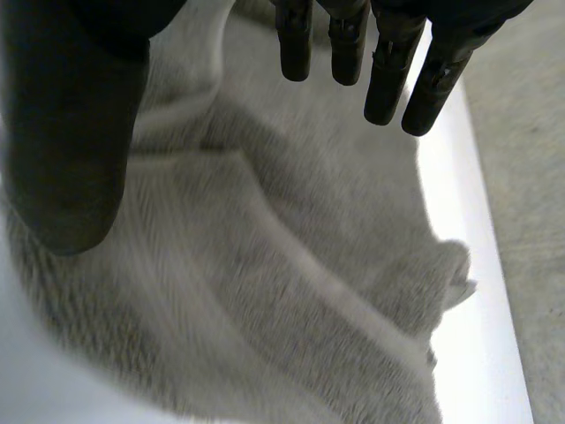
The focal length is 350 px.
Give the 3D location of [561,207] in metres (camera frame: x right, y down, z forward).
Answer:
(0.471, -0.003, 0.576)

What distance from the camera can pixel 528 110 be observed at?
65.4cm

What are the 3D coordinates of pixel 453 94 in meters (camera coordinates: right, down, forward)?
(0.356, -0.233, 0.706)

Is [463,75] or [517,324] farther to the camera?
[463,75]

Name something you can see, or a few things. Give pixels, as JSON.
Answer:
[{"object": "cloth", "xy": [266, 291]}]

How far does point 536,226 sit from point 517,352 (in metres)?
0.213

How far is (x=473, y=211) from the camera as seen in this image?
596mm

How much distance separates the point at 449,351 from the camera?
407mm

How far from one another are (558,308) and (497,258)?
11.1cm

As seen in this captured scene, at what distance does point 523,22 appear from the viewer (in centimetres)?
70.8

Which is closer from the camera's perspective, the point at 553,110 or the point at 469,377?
the point at 469,377

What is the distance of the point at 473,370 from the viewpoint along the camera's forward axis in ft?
1.403

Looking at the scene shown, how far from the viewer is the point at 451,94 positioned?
699 millimetres

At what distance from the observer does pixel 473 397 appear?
40.6cm

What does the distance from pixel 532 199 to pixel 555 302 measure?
0.177 metres

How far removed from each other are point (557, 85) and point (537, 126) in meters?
0.082

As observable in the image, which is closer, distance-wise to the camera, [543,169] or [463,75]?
[543,169]

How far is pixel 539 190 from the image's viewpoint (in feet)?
1.984
